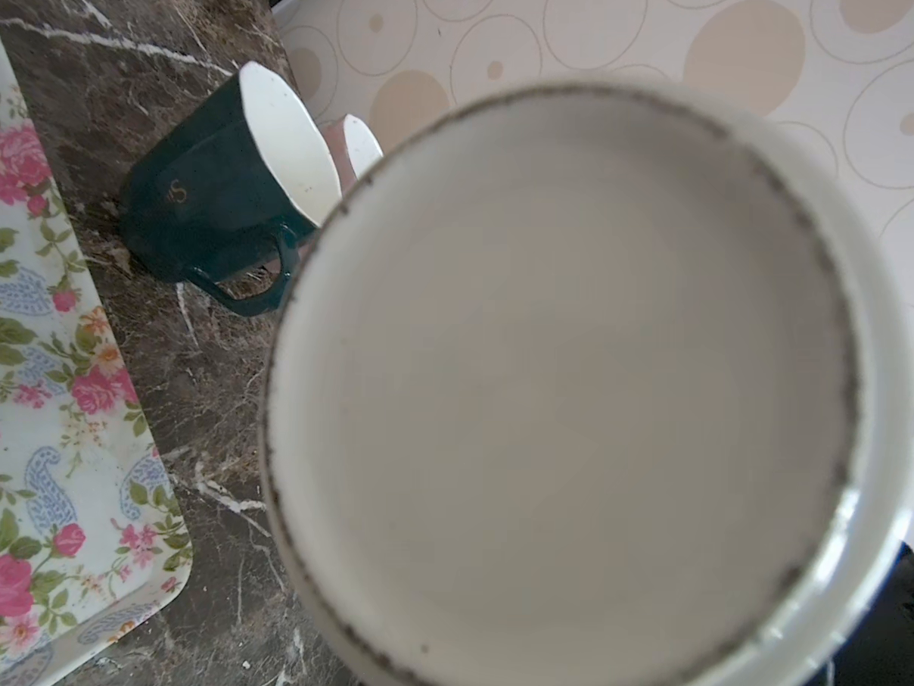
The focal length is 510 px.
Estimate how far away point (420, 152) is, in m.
0.06
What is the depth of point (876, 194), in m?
0.49
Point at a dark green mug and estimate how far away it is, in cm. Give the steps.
Pixel: (212, 197)
Edge pixels: (178, 282), (291, 87)
Size in pixels = √((291 - 178)² + (282 - 87)²) = 225 px
True size ≈ 12.2 cm
Depth = focal length × true size / size in pixels = 510 × 12.2 / 225 = 27.7 cm
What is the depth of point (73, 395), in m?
0.24
